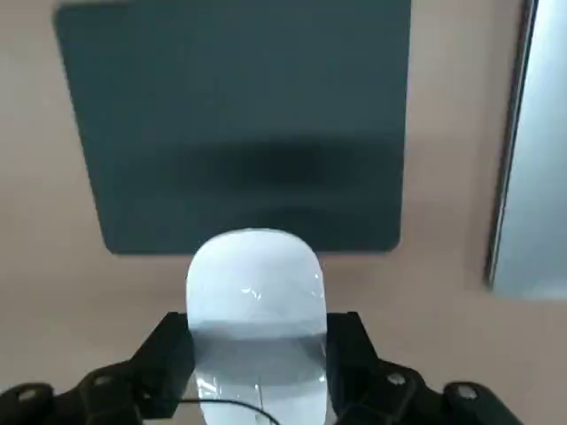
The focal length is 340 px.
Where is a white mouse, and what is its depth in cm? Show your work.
Location: (257, 310)
Edges: (189, 327), (326, 327)
Span in pixels = 326 - 189 = 137 px
True span ≈ 5.2 cm
Depth = focal length × true span / span in pixels = 340 × 5.2 / 137 = 12.9 cm
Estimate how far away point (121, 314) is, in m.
0.267
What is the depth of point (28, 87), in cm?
21.8
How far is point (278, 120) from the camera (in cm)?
21.2
